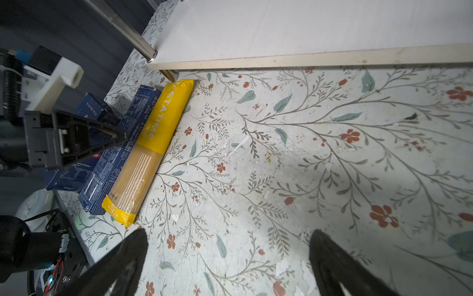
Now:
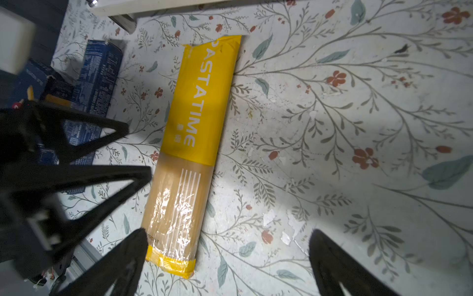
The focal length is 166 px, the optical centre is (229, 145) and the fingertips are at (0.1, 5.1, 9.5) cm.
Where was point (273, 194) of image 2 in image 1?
[287, 242]
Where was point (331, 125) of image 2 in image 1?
[346, 178]
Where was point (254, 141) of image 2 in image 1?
[271, 185]
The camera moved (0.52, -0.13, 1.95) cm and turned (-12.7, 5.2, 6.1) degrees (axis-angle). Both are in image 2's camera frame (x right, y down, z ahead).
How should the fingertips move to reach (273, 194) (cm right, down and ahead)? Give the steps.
In image 1: (287, 242)
Lens distortion: small
Corrected for the turn = (287, 242) rotated by (12.7, -5.2, -6.1) degrees = (273, 191)
Disparity in y = 191 − 194 = -3 px, too small to triangulate
Estimated depth ≈ 17.6 cm
Right of the camera ≈ 4.7 cm
Down from the camera ≈ 4.9 cm
From the fingertips = (right, down, depth) − fingertips = (4.7, 4.9, 17.6) − (0.1, 5.1, 9.5) = (4.6, -0.2, 8.1) cm
Between the fingers? no
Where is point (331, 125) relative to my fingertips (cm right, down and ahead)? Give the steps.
In image 1: (346, 178)
Lens distortion: small
Corrected for the turn = (346, 178) rotated by (12.7, -5.2, -6.1) degrees = (324, 129)
Disparity in x = 324 − 331 = -7 px, too small to triangulate
Estimated depth ≈ 16.2 cm
Right of the camera ≈ 10.0 cm
Down from the camera ≈ -1.8 cm
From the fingertips = (right, down, depth) − fingertips = (10.0, -1.8, 16.2) − (0.1, 5.1, 9.5) = (9.9, -6.9, 6.7) cm
Between the fingers? no
